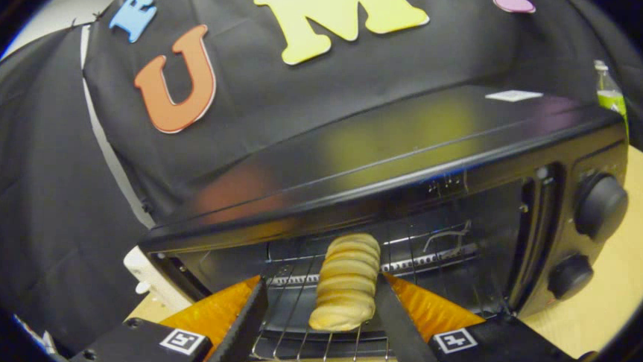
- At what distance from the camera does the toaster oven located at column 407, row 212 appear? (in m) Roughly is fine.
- 0.08 meters
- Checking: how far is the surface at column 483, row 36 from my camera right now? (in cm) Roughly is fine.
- 35 centimeters
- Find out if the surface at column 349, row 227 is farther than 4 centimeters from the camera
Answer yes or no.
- yes
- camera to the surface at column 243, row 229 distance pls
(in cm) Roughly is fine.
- 10 centimeters
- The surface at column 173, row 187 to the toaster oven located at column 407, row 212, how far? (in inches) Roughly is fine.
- 29 inches
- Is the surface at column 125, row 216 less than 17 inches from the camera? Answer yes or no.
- no
